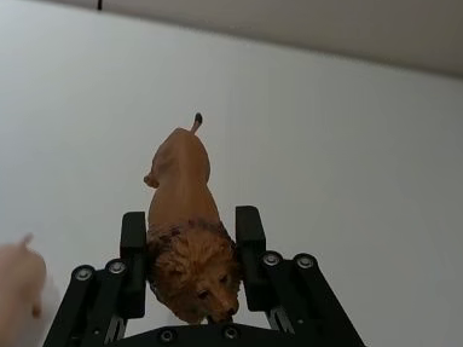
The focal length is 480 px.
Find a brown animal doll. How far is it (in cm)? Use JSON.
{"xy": [194, 264], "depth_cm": 15.1}
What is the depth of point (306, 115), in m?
0.427
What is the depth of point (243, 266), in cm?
15.1
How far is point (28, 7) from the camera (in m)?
0.471
